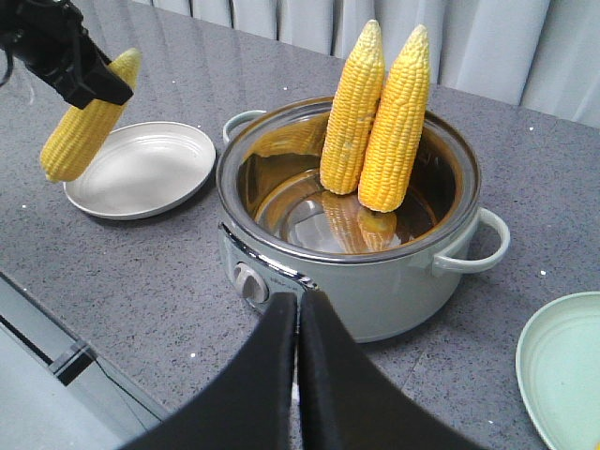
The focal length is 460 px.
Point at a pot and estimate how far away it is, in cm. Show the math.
Pixel: (388, 267)
Edge pixels: (221, 202), (508, 243)
Apparent span = √((508 - 221)² + (243 - 202)²) = 290 px
Real span ≈ 23.3 cm
Distance from the camera = focal length · real span / apparent span = 460 · 23.3 / 290 = 37.0 cm
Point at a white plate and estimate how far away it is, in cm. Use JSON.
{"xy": [151, 166], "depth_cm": 65.2}
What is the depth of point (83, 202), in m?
0.591
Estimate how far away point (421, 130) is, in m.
0.448
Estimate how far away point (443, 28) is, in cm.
71.3
